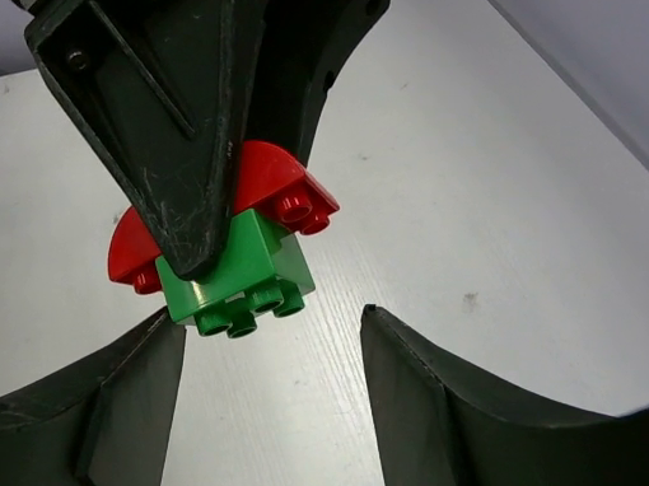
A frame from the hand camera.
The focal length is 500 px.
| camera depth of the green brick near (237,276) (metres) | 0.12 |
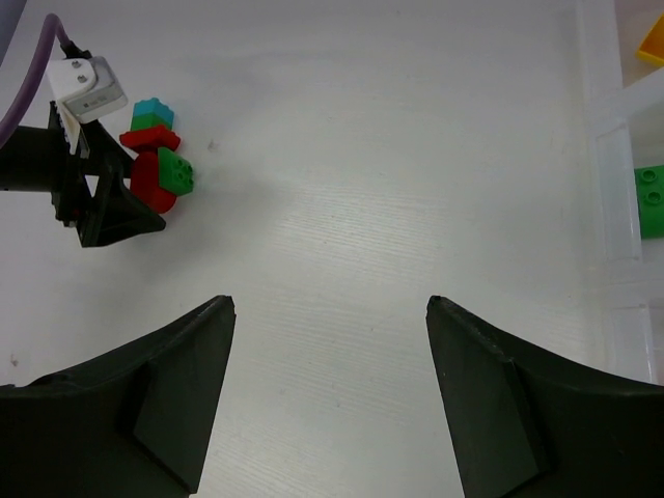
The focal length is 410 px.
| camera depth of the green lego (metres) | 0.27 |
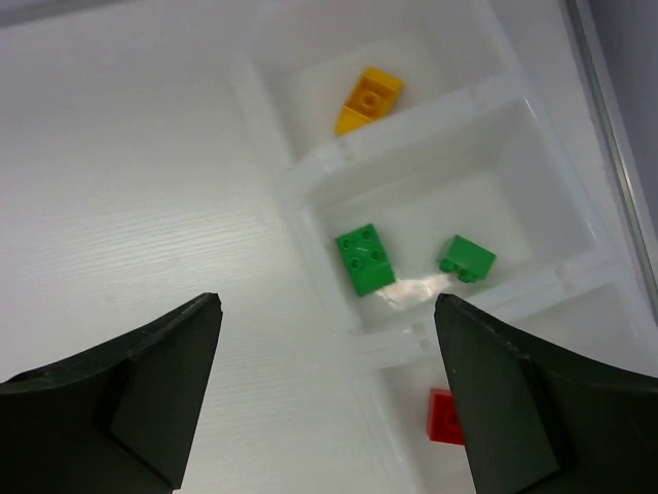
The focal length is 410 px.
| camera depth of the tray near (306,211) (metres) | 0.28 |
